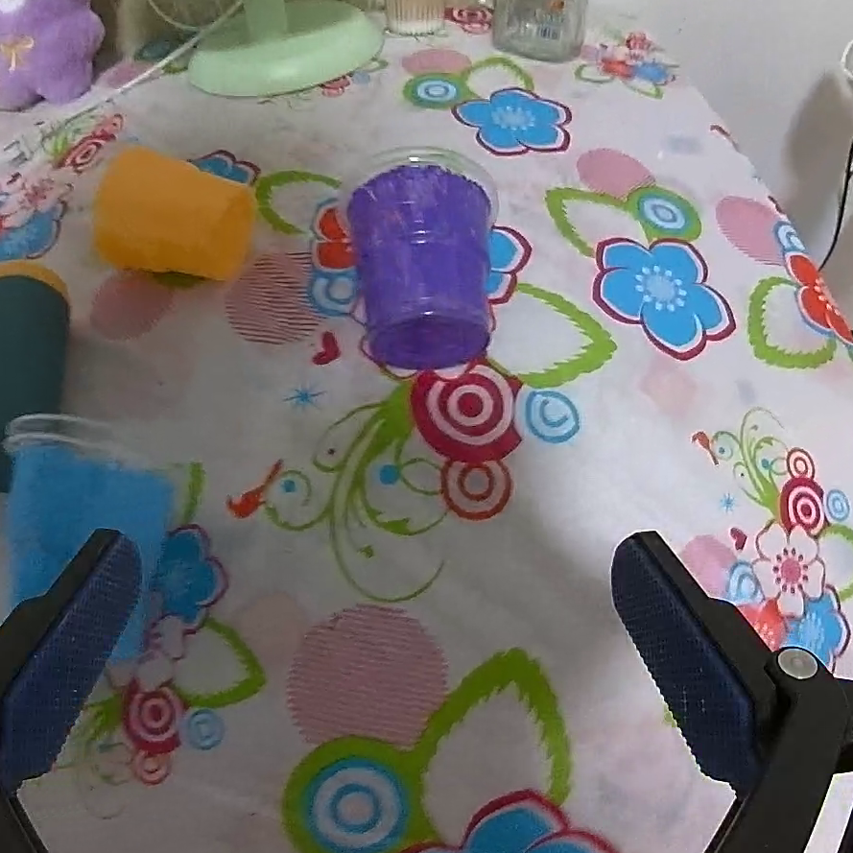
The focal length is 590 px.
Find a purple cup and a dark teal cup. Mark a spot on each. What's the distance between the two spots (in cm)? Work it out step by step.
Purple cup: at (429, 267), depth ≈ 23.3 cm
Dark teal cup: at (2, 367), depth ≈ 23.0 cm
Difference in the image plane ≈ 19.6 cm
Depth difference = 23.3 - 23.0 = 0.3 cm
Distance = √(difference in the image plane² + depth difference²) = √(19.6² + 0.3²) = 19.6 cm
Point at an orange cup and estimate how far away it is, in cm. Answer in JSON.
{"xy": [169, 224], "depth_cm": 27.5}
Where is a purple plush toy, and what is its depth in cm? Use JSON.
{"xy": [39, 8], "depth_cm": 40.3}
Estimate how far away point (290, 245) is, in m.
0.325
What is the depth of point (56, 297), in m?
0.271
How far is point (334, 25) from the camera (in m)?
0.454
